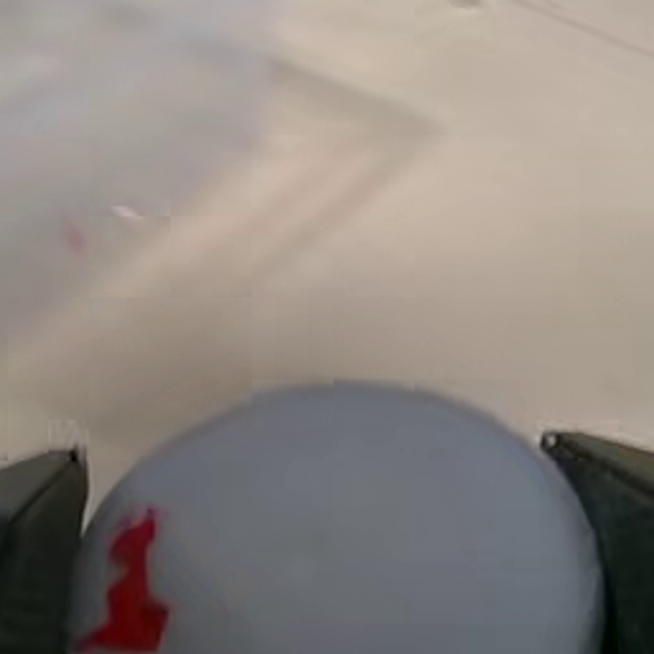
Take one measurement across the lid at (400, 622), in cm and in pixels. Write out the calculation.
Actual size ≈ 4.3 cm
Opposite edges: (69, 622), (601, 622)
Apparent size = 601 - 69 = 532 px
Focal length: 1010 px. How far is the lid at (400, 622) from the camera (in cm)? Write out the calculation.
Distance from the camera = focal length × actual size / apparent size = 1010 × 4.3 / 532 = 8.2 cm
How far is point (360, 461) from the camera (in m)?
0.090
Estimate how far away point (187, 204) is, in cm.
24.1
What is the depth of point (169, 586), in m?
0.083
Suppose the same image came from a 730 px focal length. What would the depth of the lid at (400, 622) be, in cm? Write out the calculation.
Distance from the camera = focal length × actual size / apparent size = 730 × 4.3 / 532 = 5.9 cm
